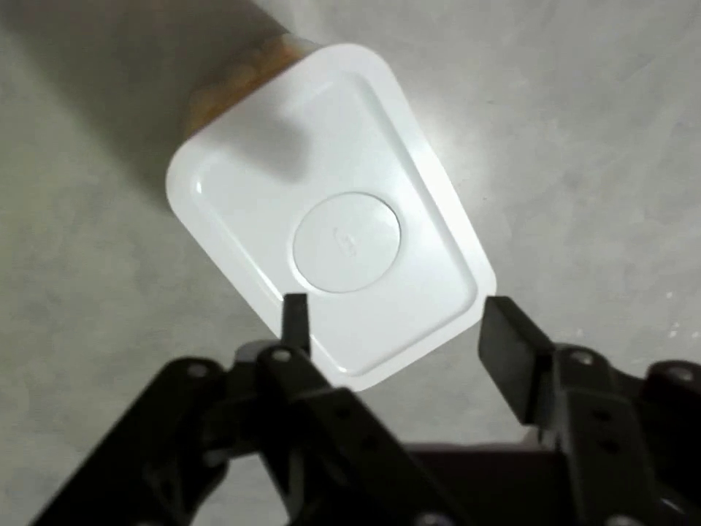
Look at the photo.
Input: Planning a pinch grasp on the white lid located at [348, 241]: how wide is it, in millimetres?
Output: About 106 mm.
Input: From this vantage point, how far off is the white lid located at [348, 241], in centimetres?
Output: About 24.6 cm.
